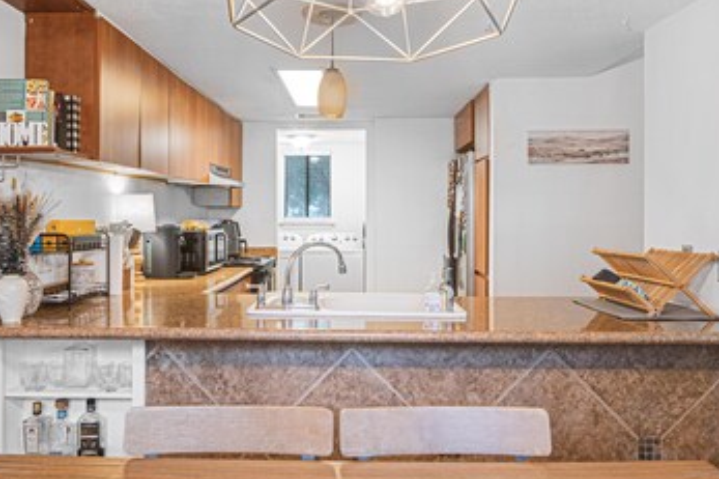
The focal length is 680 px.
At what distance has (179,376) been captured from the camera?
2324mm

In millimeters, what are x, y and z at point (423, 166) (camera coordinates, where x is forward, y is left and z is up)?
(5988, -570, 642)

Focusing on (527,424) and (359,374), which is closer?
(527,424)

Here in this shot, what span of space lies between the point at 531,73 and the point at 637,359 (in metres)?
2.35

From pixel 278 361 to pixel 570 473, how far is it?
3.80 feet

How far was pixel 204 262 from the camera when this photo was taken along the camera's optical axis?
14.1 feet

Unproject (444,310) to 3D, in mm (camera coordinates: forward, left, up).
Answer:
(2465, -308, -254)

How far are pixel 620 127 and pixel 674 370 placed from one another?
8.03ft

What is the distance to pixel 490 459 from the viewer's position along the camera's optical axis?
6.63ft

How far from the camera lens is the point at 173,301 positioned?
9.56 feet

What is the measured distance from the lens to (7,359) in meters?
2.47

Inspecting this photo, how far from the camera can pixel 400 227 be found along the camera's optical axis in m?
6.00

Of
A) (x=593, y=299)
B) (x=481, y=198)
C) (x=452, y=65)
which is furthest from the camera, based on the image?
(x=481, y=198)

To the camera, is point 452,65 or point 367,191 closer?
point 452,65

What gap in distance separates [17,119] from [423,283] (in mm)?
4228

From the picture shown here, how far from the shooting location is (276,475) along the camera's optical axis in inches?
53.6

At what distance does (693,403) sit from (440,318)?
0.89m

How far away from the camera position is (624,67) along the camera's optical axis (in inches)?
169

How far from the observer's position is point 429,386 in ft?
7.48

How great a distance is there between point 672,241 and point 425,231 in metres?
3.30

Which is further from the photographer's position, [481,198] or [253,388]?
[481,198]

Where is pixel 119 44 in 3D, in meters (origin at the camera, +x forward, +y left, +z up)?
(2.97, 1.05, 0.85)

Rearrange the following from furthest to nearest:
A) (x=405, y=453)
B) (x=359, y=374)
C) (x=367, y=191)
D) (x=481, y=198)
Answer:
(x=367, y=191), (x=481, y=198), (x=359, y=374), (x=405, y=453)
